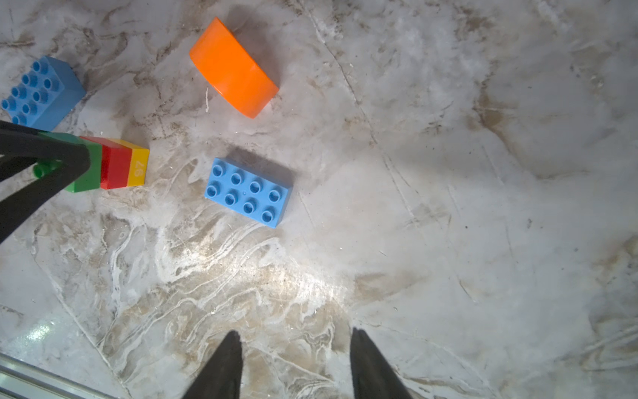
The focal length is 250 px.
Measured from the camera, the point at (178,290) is 0.235m away.
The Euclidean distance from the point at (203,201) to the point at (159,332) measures 0.138m.
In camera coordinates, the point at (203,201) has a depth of 0.220m.
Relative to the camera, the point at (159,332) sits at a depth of 0.244m.
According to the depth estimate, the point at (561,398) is 0.213m from the camera.
